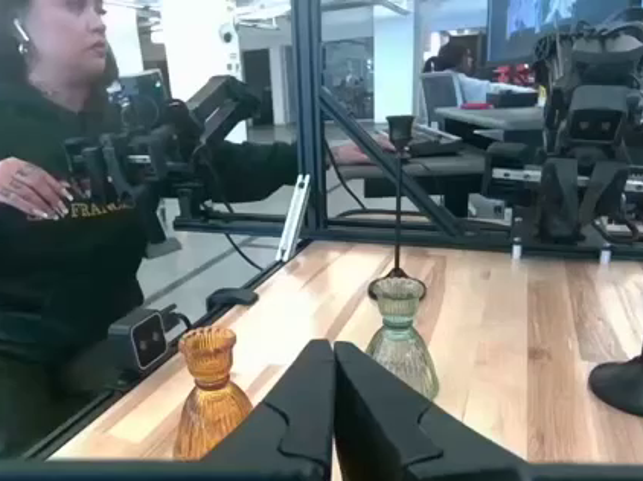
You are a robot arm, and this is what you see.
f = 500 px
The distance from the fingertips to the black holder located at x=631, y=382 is 15 inches.
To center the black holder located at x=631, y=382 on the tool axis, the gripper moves 10 inches to the right and 6 inches down.
